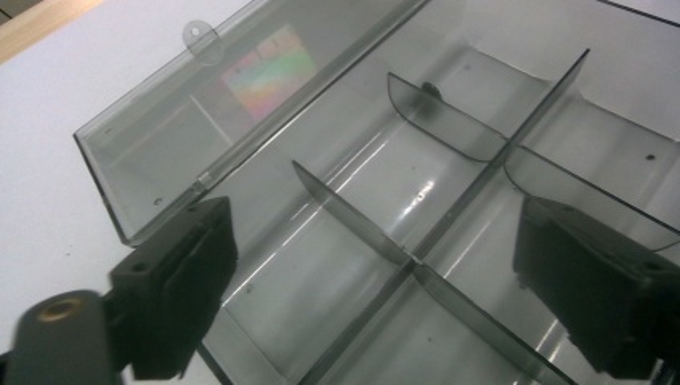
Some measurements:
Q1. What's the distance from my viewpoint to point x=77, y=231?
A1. ~0.166 m

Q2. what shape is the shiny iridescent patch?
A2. roughly square

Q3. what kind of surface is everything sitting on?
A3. it's on a plain white surface, like a tabletop.

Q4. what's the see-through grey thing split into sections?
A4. it's a plastic compartment box with its lid open.

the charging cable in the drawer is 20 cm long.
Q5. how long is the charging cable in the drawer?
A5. the charging cable is 20 cm long.

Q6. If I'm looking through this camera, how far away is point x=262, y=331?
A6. ~0.134 m

